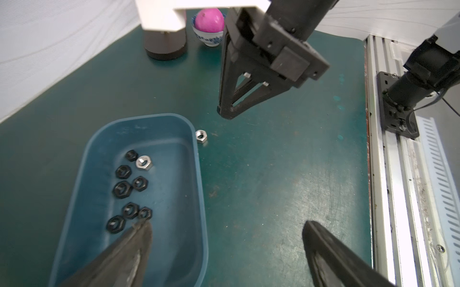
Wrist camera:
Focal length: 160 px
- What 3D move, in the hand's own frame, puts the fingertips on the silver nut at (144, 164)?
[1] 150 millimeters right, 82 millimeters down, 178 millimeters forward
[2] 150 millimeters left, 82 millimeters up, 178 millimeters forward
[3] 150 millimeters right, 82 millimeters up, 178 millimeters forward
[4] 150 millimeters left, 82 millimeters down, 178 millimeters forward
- [4] 150 millimeters left, 82 millimeters down, 178 millimeters forward
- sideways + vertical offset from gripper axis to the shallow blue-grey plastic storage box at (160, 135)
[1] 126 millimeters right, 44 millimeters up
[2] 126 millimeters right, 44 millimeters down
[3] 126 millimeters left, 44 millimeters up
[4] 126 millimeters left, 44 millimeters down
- [4] 126 millimeters left, 44 millimeters down
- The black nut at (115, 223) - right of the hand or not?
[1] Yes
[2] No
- [2] No
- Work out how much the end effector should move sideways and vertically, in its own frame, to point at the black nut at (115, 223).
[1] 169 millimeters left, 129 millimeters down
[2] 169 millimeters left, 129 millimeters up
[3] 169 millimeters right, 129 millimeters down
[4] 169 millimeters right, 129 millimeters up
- [1] 169 millimeters left, 129 millimeters down
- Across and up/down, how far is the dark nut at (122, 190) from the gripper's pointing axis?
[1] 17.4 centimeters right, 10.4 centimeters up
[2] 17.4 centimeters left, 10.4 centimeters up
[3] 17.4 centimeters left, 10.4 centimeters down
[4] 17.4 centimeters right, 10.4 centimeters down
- [3] 17.4 centimeters left, 10.4 centimeters down
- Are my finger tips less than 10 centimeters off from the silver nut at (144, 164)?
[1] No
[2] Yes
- [1] No
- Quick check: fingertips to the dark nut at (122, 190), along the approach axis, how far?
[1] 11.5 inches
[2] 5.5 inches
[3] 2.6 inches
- [2] 5.5 inches
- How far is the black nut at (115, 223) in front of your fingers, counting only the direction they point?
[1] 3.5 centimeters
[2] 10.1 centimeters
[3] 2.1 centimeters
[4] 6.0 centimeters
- [2] 10.1 centimeters
